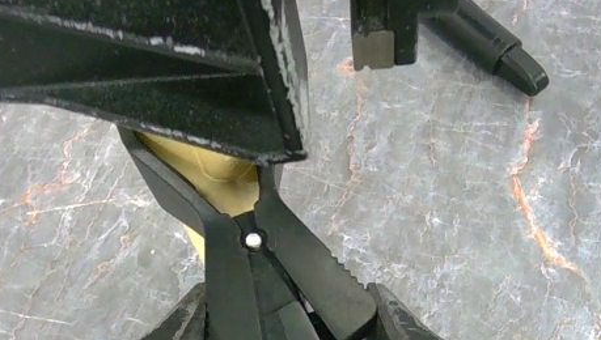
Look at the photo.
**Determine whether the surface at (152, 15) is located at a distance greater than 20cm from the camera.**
no

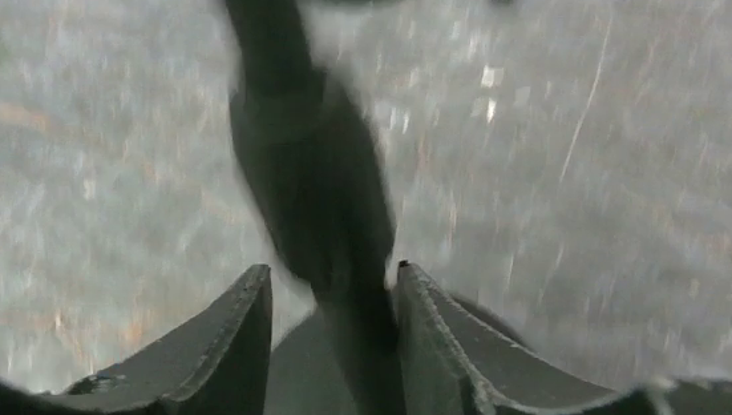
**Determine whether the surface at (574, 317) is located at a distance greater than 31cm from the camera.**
no

